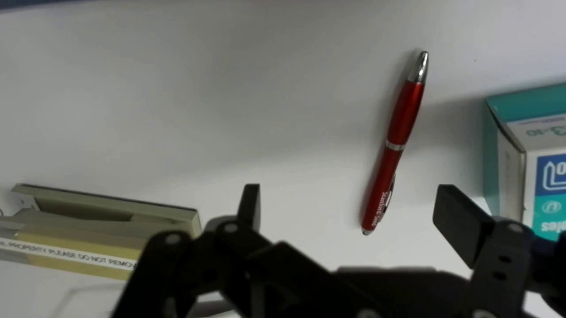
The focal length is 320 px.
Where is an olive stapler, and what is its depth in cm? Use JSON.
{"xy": [88, 240], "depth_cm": 24.4}
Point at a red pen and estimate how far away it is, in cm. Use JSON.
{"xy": [395, 143], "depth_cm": 20.0}
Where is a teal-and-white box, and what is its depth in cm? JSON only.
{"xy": [533, 164], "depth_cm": 13.6}
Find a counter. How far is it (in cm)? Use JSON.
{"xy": [212, 110], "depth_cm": 22.1}
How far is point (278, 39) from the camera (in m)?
0.187
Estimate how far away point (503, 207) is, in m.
0.172
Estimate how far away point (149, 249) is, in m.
0.103
